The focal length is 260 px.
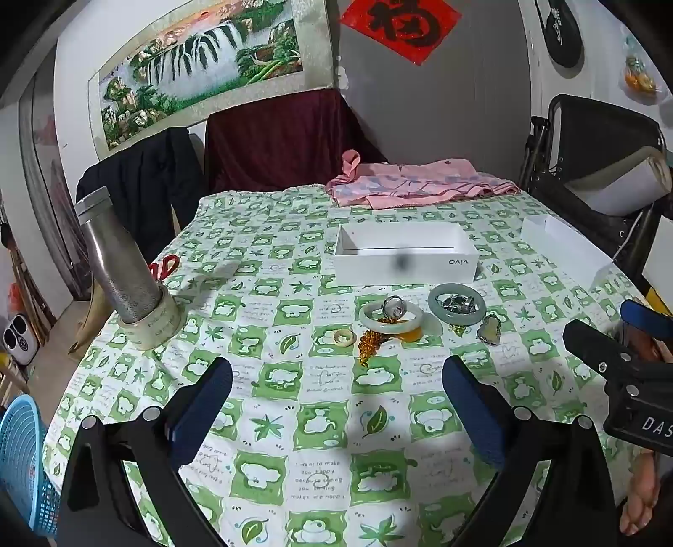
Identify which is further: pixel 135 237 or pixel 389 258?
pixel 135 237

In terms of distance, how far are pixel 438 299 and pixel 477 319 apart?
5.4cm

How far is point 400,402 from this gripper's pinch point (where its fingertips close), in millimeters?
109

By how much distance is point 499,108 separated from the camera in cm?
66.6

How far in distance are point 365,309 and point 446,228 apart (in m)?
0.198

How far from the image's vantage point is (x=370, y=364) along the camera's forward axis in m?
0.238

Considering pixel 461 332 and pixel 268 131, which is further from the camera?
pixel 268 131

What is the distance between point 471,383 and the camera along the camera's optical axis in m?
0.083

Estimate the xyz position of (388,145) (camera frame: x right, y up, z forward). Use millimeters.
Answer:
(183, 507, 825)

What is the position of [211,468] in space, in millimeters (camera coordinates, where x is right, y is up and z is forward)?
(-106, -152, 159)

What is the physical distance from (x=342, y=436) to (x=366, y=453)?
0.024 metres

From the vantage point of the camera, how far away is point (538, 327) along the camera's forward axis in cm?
23.9

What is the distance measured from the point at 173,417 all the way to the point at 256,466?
0.144 metres

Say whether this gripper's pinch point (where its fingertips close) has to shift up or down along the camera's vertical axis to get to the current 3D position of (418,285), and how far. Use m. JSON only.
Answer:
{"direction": "up", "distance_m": 0.037}

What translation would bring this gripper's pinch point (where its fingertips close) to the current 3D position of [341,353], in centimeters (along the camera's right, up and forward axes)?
(0.4, -3.2, 12.3)

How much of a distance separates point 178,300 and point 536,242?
1.985 ft

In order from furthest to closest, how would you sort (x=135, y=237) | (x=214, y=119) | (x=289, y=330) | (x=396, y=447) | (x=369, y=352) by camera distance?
(x=135, y=237) → (x=214, y=119) → (x=289, y=330) → (x=369, y=352) → (x=396, y=447)

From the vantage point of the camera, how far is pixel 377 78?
0.673 m

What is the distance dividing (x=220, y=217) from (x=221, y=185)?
0.633ft

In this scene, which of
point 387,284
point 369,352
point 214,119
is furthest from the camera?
point 214,119

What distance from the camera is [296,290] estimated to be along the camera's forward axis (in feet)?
1.111

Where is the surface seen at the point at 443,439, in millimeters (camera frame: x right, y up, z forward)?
(83, -121, 167)

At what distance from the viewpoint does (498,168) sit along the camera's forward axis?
0.813 metres

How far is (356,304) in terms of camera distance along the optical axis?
0.308 m

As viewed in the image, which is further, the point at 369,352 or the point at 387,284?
the point at 387,284

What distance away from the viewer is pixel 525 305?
26.9 centimetres

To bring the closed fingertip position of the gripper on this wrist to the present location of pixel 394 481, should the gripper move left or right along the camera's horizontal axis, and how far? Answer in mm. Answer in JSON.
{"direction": "right", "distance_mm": 42}
